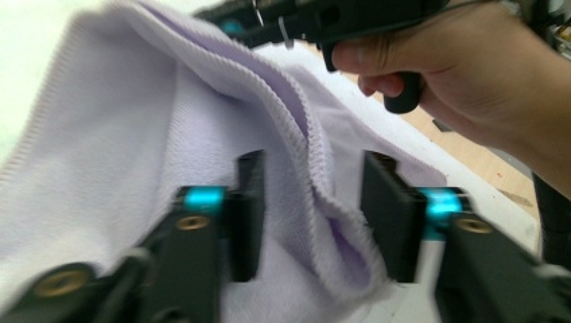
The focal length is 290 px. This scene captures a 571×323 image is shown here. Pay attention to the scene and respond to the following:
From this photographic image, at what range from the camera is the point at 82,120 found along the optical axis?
16.7cm

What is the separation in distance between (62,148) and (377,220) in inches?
6.81

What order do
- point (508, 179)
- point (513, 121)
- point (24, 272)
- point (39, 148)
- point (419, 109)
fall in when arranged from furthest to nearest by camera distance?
point (419, 109) → point (508, 179) → point (39, 148) → point (513, 121) → point (24, 272)

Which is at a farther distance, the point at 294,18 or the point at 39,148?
the point at 39,148

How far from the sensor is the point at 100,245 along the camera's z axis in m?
0.140

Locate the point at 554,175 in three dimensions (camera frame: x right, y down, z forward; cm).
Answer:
(13.7, 0.7, 14.8)

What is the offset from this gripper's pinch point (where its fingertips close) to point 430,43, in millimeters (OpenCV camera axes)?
(54, -59, 14)

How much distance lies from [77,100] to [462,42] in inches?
7.76

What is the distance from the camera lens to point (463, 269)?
6.0 centimetres

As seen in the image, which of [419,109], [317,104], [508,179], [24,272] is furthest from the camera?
[419,109]

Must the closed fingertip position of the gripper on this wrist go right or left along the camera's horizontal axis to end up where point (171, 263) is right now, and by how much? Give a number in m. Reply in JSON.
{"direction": "left", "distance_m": 0.031}

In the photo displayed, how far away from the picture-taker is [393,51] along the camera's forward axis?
136mm

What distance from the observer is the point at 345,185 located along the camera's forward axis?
224 millimetres

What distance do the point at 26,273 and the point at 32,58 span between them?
18.2 cm

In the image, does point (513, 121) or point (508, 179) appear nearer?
point (513, 121)

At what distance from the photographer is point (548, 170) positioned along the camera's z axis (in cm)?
14.8

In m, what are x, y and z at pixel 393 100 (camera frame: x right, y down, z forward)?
(0.071, -0.040, 0.191)

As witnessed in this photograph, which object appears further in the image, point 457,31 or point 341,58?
point 341,58

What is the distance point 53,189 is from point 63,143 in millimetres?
27

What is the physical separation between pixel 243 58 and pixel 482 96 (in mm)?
112

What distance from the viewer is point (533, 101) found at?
0.128 m

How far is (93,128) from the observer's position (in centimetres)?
17.0

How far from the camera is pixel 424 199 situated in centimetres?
7.8

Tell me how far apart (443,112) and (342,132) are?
0.315 feet

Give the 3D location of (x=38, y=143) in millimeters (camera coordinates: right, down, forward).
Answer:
(-137, -10, 160)

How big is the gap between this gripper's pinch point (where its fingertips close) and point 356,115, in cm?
20.4

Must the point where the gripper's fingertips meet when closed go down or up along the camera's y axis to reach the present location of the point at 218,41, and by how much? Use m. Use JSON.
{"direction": "up", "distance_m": 0.062}
